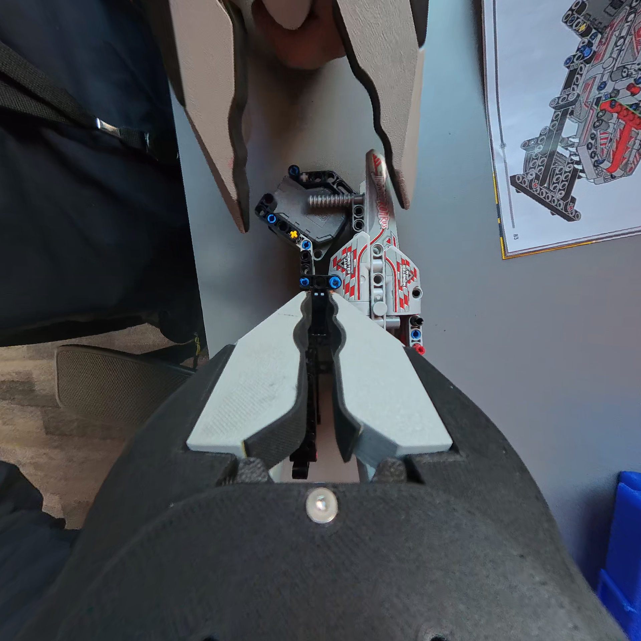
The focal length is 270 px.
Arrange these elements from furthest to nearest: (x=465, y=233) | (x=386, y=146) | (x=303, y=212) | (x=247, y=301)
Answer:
(x=247, y=301)
(x=465, y=233)
(x=303, y=212)
(x=386, y=146)

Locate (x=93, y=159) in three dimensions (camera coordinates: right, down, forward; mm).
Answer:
(-175, -124, 207)

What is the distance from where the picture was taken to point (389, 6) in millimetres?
102

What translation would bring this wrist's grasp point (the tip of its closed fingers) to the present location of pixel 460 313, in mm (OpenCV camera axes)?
(102, 9, 42)

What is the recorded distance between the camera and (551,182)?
6.70 inches

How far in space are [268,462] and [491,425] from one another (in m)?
0.058

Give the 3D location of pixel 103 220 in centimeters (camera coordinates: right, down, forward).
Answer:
(-18.2, -8.4, 22.5)

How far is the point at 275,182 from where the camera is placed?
21.6 cm

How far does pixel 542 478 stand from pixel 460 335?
120mm

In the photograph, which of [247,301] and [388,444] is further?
[247,301]

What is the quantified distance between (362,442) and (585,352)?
19.8cm

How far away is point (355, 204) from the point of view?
0.158 meters

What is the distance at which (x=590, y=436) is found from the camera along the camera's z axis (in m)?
0.184

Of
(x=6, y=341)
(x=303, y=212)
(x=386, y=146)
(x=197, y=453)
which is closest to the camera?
(x=197, y=453)

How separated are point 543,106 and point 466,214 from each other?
7.2 centimetres

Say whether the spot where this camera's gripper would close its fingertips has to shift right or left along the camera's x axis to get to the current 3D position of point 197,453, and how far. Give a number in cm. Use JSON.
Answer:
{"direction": "left", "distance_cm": 2.8}

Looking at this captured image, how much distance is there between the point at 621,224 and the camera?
0.164 meters

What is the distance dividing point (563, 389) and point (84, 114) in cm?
39.0

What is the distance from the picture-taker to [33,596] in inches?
5.74

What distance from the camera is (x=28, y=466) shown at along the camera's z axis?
1478 mm

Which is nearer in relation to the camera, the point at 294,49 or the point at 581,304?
the point at 294,49

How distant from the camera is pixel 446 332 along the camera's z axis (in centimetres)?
19.9

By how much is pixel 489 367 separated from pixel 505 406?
0.102ft

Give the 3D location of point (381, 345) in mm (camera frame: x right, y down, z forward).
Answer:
(22, 9, 96)

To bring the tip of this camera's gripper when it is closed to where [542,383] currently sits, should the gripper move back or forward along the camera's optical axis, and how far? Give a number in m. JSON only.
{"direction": "forward", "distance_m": 0.035}

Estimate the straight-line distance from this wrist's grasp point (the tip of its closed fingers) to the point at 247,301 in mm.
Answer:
105

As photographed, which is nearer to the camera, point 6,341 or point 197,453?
point 197,453
